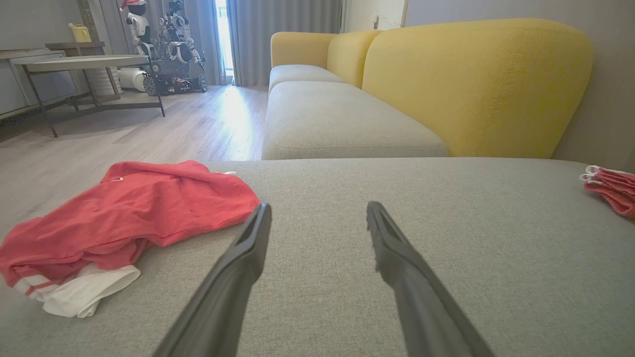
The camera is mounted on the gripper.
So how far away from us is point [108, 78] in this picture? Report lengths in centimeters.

245.1 cm, roughly.

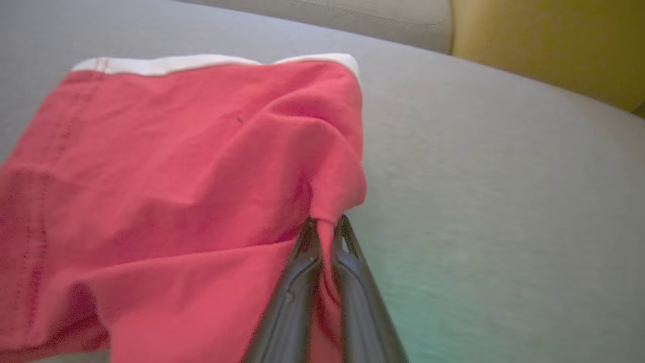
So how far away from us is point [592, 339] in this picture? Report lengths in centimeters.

12.9 cm, roughly.

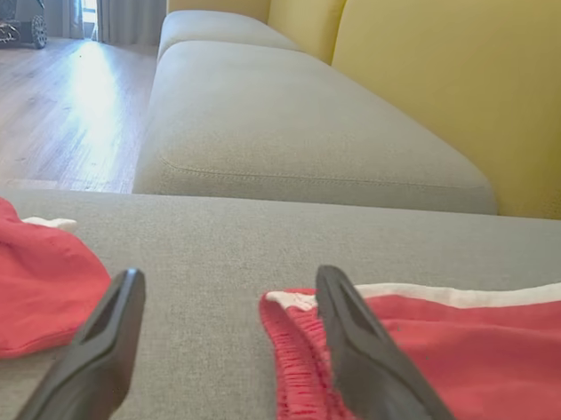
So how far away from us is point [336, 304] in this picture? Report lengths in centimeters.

9.4 cm, roughly.

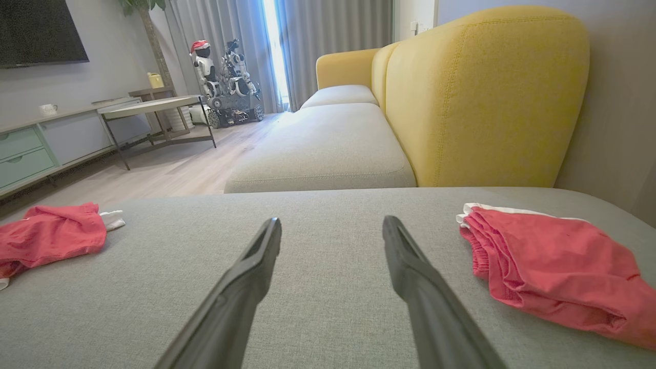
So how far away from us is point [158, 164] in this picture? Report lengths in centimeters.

210.7 cm, roughly.

